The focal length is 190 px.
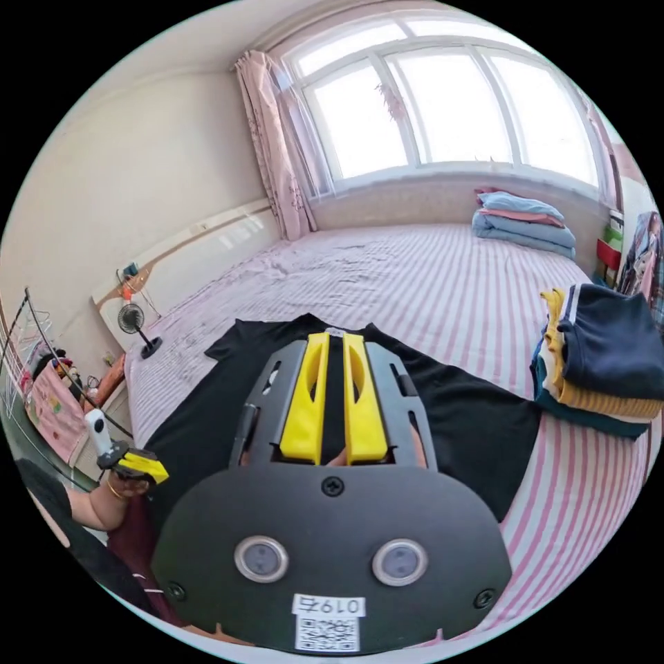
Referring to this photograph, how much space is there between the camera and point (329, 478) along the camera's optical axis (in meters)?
0.047

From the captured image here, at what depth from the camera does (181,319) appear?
1.011 metres

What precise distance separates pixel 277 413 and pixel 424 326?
0.431 m

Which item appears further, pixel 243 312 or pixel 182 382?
pixel 243 312

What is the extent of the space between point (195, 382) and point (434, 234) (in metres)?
1.327

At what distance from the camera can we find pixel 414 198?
1169 millimetres

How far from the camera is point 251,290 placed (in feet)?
3.303

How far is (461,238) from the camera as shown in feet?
2.611

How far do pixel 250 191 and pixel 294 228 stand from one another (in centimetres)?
64.5

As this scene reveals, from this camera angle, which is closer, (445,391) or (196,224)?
(445,391)

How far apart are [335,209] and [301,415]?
1956 millimetres

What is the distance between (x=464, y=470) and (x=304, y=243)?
1742 mm

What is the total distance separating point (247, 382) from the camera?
44.0cm

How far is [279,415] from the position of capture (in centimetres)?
7.0

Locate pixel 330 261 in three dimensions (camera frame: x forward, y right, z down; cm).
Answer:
(97.8, -2.3, -39.7)

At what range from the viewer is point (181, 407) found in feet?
1.407

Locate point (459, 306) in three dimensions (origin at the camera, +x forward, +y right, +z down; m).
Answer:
(0.443, 0.328, -0.081)

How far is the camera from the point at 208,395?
1.435 feet

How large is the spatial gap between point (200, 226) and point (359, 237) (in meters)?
1.358

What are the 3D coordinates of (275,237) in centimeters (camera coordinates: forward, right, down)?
(184.9, -62.7, -105.5)

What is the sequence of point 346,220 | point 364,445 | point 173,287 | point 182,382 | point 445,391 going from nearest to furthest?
point 364,445 < point 445,391 < point 182,382 < point 173,287 < point 346,220

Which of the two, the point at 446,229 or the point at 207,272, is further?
the point at 207,272

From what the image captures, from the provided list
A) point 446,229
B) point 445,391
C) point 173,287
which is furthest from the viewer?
point 173,287
